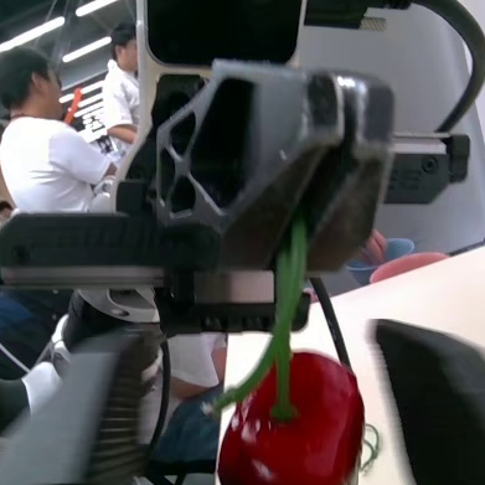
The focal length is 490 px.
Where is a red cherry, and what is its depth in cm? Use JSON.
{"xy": [287, 474], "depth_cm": 8.3}
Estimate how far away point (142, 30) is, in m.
0.14
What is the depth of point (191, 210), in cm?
8.5
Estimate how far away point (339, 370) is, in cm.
9.5
